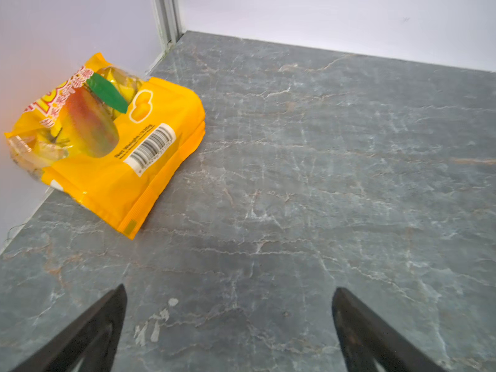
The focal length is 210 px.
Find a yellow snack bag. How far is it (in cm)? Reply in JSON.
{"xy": [104, 138], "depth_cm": 18.3}
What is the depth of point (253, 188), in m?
0.22
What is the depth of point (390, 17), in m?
0.32
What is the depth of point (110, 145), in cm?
17.8
